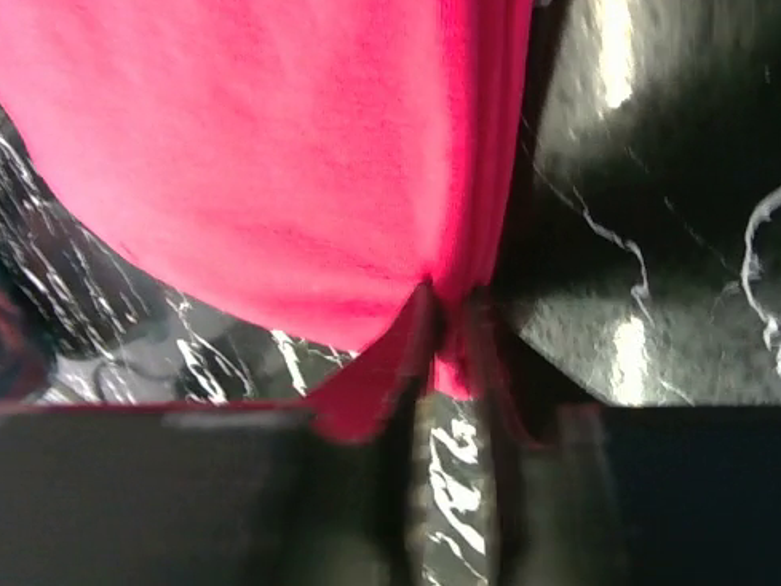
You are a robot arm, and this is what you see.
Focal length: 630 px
Q: is the pink cloth @ (x=248, y=34) on the gripper's right side
A: no
Q: What forward distance along the gripper's pointing direction separates the fingertips from the pink cloth @ (x=248, y=34)? Report lengths in mm.
A: approximately 40 millimetres
